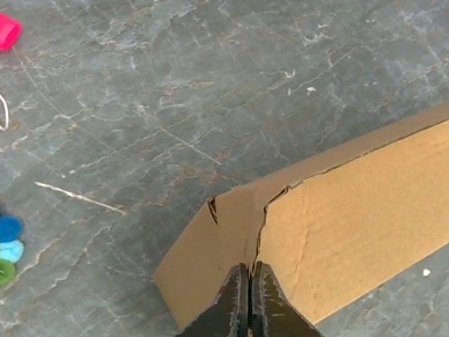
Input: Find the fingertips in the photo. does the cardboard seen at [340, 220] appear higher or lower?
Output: higher
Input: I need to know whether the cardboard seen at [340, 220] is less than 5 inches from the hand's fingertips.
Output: yes
